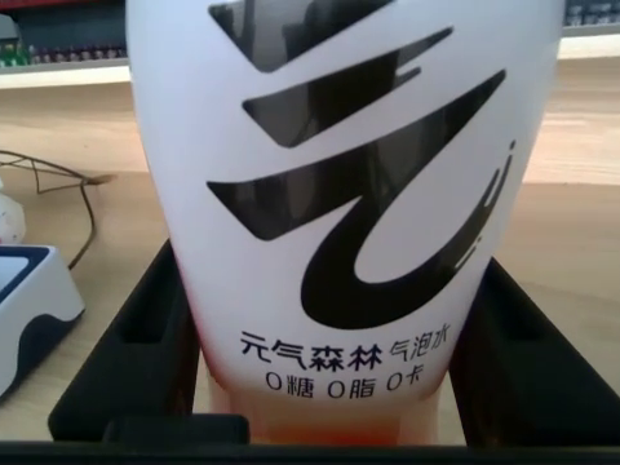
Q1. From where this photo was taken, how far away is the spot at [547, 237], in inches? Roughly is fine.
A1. Approximately 16 inches.

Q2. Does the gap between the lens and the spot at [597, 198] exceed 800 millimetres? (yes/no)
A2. No.

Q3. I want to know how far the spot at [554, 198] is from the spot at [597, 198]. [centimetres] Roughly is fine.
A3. Approximately 4 centimetres.

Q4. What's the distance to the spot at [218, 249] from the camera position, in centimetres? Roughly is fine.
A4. Approximately 7 centimetres.

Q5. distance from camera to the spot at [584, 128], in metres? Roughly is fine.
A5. Approximately 0.47 metres.

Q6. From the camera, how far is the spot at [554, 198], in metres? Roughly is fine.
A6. Approximately 0.48 metres.

